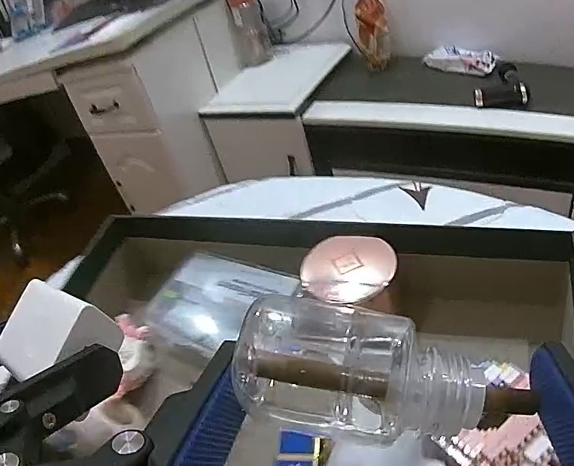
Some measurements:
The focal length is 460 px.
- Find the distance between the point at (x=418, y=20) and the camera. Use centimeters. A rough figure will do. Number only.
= 114
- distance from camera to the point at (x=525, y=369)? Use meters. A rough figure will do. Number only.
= 0.20
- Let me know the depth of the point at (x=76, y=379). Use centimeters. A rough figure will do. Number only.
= 14
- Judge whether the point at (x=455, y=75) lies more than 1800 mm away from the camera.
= no
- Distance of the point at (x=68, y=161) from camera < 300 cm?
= yes
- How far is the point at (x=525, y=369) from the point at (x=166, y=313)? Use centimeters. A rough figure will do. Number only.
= 19
